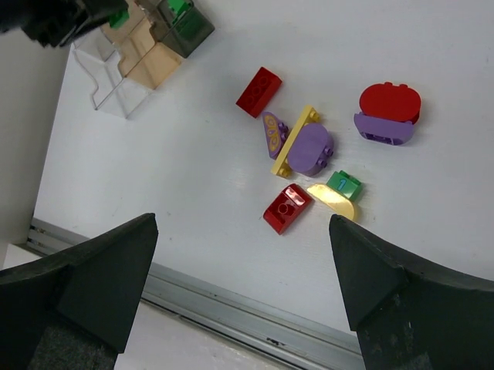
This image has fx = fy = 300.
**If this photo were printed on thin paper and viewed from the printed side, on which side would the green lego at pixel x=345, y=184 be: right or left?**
right

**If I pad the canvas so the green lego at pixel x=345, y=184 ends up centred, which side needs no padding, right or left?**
left

